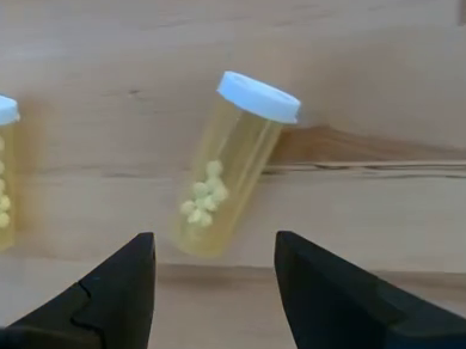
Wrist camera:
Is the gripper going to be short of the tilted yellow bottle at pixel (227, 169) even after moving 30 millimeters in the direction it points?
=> Yes.
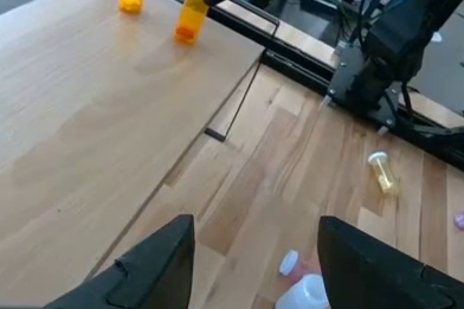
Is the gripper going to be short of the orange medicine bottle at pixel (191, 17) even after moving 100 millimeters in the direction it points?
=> Yes.
